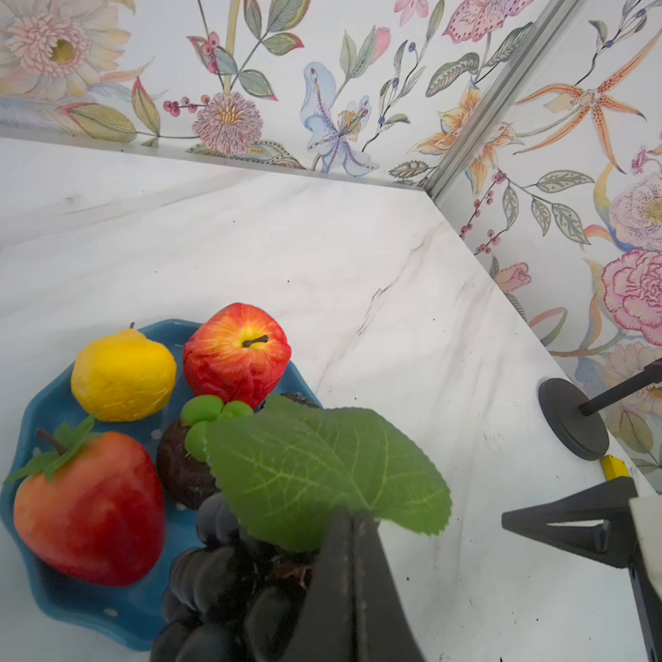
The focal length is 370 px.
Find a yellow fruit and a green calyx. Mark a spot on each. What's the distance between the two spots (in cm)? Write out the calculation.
Yellow fruit: pixel (123, 375), depth ≈ 21.5 cm
Green calyx: pixel (68, 439), depth ≈ 19.4 cm
Offset across the image ≈ 3.3 cm
Depth offset = 21.5 - 19.4 = 2.1 cm
Total distance = √(offset across the image² + depth offset²) = √(3.3² + 2.1²) = 3.9 cm
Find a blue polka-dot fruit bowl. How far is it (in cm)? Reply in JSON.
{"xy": [120, 612], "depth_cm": 19.0}
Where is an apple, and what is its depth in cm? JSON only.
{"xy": [238, 352], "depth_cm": 24.3}
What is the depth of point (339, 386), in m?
0.36
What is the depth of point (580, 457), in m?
0.49
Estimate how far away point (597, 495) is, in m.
0.22
